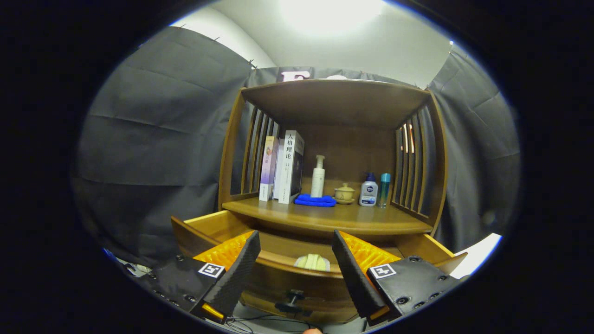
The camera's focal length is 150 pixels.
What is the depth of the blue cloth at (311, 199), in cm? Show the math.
Actual span: about 13.2 cm
Opposite edges: (295, 199), (336, 201)
Span in pixels = sqrt((336 - 295)^2 + (201 - 199)^2) = 41 px
Depth = focal length * actual span / span in pixels = 150 * 13.2 / 41 = 48.3 cm
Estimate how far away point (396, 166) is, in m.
0.55
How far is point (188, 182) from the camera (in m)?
0.72
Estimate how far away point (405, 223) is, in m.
0.29
